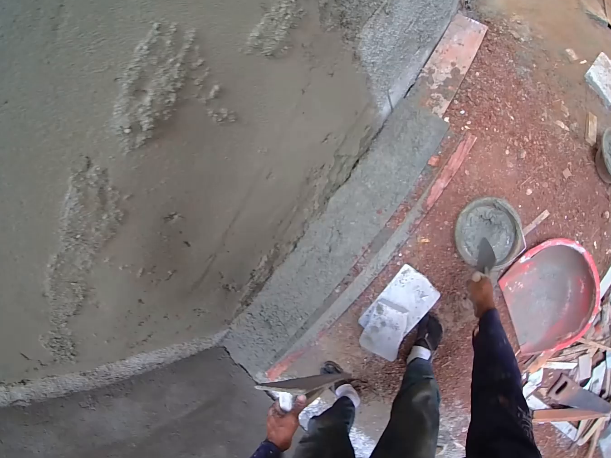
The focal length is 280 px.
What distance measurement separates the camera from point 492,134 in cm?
91.6

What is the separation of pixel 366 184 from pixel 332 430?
0.921 meters

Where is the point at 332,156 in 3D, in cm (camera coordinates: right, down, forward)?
(9.4, -24.5, 92.4)

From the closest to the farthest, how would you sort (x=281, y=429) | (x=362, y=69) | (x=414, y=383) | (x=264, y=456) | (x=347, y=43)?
(x=264, y=456) < (x=281, y=429) < (x=347, y=43) < (x=414, y=383) < (x=362, y=69)

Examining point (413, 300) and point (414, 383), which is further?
point (413, 300)

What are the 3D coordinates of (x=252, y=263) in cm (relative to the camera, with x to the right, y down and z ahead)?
(-19.7, 12.8, 102.4)

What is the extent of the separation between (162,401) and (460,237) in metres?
1.337

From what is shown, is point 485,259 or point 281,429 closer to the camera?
point 281,429

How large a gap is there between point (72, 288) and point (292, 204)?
2.356 feet

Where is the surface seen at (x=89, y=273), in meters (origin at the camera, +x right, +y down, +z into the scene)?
(-0.448, 0.097, 0.448)

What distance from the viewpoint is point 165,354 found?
986mm

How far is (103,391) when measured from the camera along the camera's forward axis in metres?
0.718

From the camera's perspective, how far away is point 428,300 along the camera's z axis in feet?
3.255

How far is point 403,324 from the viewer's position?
98.5 centimetres

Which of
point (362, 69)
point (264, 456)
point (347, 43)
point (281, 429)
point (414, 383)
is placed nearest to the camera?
point (264, 456)

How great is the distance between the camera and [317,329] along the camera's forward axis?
3.967 feet

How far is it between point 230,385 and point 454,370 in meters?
1.072

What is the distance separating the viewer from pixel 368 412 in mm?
1134

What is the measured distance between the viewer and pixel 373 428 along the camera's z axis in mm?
1101

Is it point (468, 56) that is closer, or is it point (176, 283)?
point (176, 283)

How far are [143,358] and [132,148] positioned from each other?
0.881 meters

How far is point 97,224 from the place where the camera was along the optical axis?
1.311ft

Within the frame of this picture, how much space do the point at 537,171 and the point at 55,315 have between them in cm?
166.1
